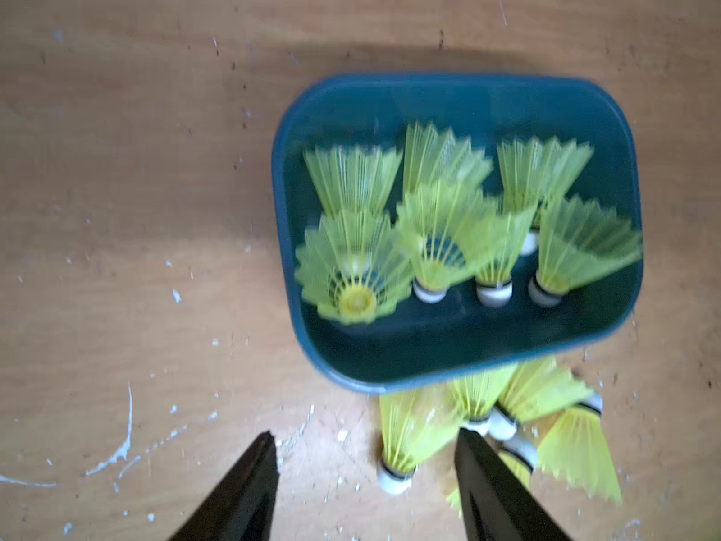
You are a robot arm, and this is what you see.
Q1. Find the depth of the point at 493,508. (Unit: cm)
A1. approximately 6.5 centimeters

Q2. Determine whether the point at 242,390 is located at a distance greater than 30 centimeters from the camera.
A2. no

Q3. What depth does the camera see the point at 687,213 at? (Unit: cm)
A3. approximately 31.9 centimeters

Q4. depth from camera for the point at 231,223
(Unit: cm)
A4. approximately 20.9 centimeters

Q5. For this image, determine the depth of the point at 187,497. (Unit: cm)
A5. approximately 20.5 centimeters

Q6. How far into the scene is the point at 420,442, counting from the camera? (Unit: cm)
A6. approximately 21.6 centimeters

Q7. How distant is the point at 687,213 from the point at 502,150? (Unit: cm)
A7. approximately 24.8 centimeters

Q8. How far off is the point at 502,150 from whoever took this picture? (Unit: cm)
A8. approximately 23.6 centimeters

